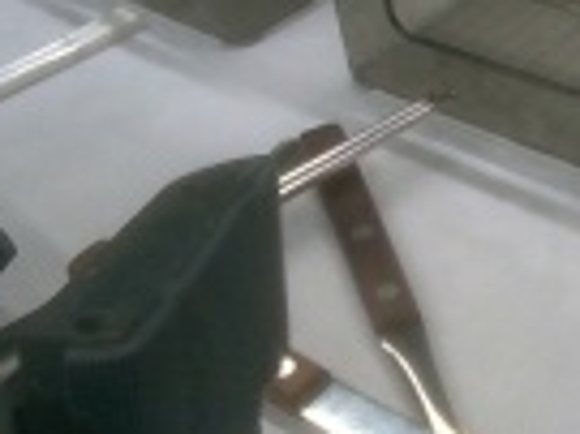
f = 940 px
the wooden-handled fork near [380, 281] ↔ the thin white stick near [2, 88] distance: 21.5 cm
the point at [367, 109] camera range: 34.7 cm
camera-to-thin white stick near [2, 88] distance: 41.1 cm
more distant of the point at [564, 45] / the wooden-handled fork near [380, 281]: The point at [564, 45]
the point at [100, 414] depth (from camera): 6.9 cm
